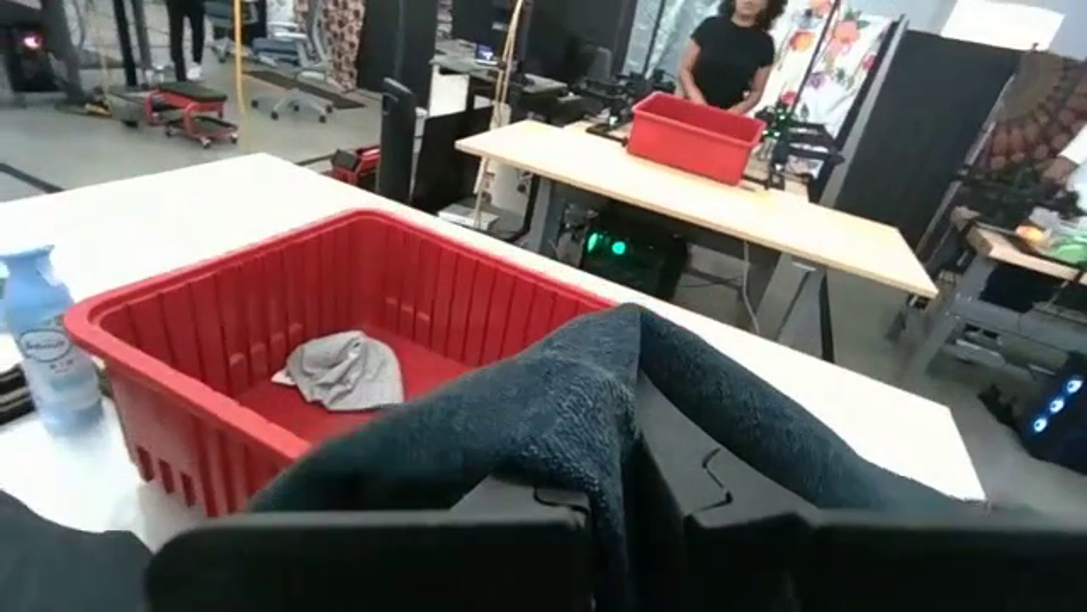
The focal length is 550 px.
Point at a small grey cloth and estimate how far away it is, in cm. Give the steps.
Location: (342, 366)
Endpoints: (295, 382), (398, 362)
Apparent span = √((398 − 295)² + (382 − 362)²) = 105 px
True span ≈ 14.3 cm
Depth = focal length × true span ÷ apparent span = 550 × 14.3 ÷ 105 = 74.9 cm
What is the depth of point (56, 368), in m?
0.61
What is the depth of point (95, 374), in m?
0.66
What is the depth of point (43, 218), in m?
0.99
